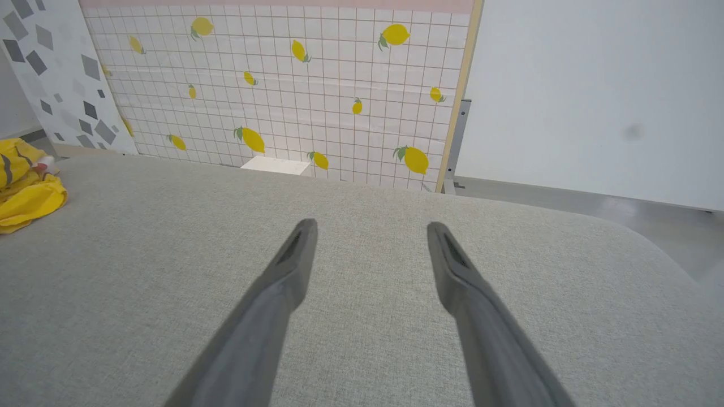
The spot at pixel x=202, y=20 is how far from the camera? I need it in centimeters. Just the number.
81.2
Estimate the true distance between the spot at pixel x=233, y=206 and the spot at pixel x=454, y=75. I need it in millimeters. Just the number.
673
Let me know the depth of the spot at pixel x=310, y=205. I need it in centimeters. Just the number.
38.3
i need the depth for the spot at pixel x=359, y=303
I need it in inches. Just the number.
9.9
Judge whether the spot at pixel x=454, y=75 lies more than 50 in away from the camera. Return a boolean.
false
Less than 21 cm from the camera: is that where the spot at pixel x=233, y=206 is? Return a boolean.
false
